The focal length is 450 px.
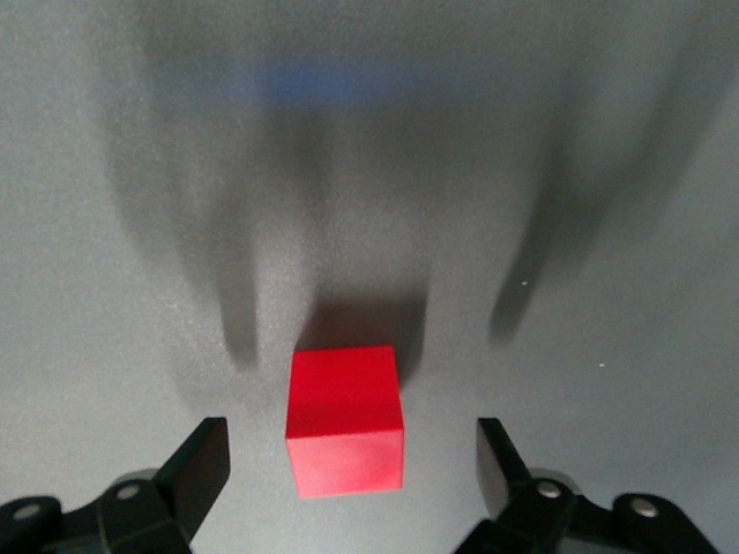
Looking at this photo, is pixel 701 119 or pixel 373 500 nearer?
pixel 701 119

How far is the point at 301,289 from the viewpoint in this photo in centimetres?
14.7

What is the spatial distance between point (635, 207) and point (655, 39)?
4.7cm

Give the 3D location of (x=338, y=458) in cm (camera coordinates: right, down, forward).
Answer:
(-1.0, 5.5, 13.6)

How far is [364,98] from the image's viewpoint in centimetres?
11.4

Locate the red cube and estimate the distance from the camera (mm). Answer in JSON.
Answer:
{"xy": [344, 421], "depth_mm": 134}

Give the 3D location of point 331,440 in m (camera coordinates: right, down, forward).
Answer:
(-0.012, 0.047, 0.131)

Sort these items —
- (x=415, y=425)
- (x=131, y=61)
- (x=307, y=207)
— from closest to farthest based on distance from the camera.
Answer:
(x=131, y=61)
(x=307, y=207)
(x=415, y=425)

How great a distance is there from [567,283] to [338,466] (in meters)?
0.097

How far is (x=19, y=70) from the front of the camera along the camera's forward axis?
0.105 m

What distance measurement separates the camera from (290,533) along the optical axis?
0.243 metres

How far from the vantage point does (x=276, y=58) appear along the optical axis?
10.7cm

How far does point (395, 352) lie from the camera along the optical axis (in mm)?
166

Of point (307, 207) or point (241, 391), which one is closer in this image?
point (307, 207)

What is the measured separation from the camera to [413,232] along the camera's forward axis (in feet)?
0.451

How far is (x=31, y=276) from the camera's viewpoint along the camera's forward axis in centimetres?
13.8

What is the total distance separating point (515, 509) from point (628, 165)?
9.9 cm

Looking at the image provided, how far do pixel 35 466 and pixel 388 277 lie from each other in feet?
0.593
